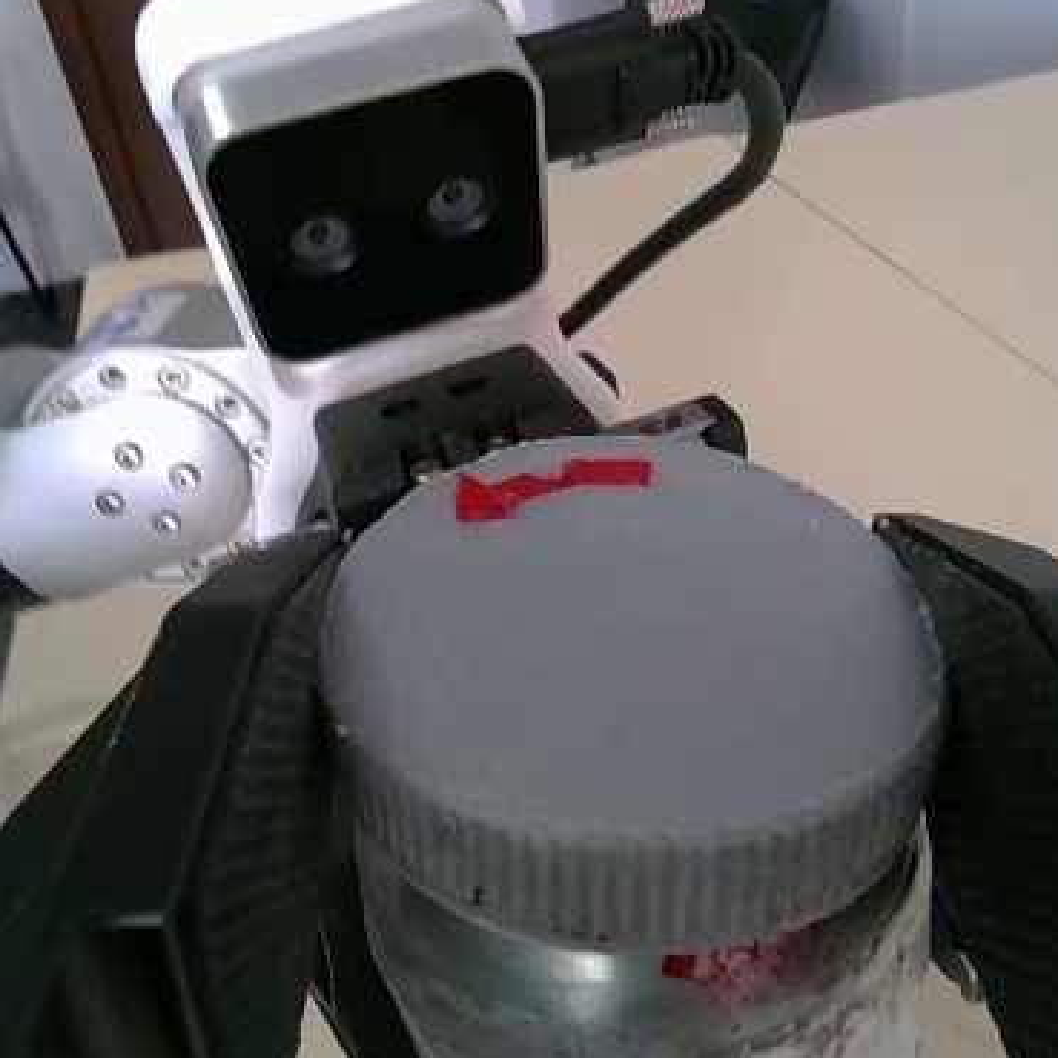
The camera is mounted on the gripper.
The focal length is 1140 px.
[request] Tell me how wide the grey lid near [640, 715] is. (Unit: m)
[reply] I'd put it at 0.043 meters.
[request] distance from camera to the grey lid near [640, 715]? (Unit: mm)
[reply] Close to 76 millimeters.
